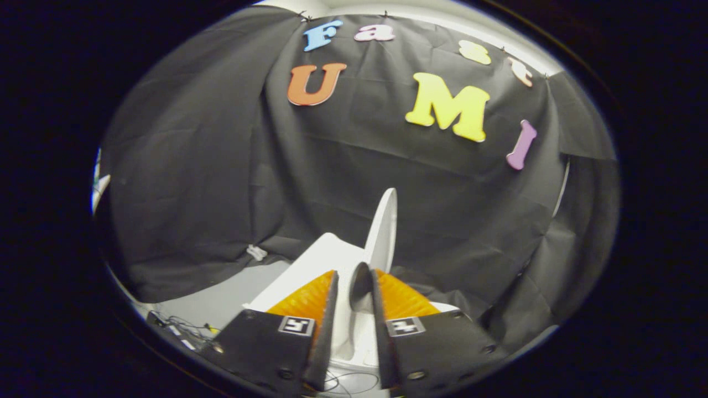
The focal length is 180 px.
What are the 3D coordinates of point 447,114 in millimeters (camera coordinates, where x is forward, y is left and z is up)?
(656, -409, 463)

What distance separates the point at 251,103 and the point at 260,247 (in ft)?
3.632

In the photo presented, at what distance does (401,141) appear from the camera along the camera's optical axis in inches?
30.97

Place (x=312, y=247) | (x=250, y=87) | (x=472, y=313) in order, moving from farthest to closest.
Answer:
(x=472, y=313)
(x=250, y=87)
(x=312, y=247)

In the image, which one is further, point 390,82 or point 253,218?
point 253,218

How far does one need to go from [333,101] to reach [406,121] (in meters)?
0.387

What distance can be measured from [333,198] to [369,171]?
10.86 inches

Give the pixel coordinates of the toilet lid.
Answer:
[384, 229]

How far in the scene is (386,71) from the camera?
0.636 metres

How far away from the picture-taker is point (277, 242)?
1.161 metres

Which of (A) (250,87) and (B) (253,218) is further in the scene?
(B) (253,218)

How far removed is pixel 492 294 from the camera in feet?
2.610

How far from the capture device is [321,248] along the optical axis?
0.452m

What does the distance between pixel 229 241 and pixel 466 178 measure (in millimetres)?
1459

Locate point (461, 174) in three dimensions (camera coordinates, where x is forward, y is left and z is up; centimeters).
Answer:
(77.4, -50.7, 15.2)

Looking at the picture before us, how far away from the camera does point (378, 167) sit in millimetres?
873

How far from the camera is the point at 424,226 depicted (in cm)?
94.1

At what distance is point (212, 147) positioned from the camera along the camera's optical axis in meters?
0.592

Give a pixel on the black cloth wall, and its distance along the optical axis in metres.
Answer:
(221, 182), 0.735 metres
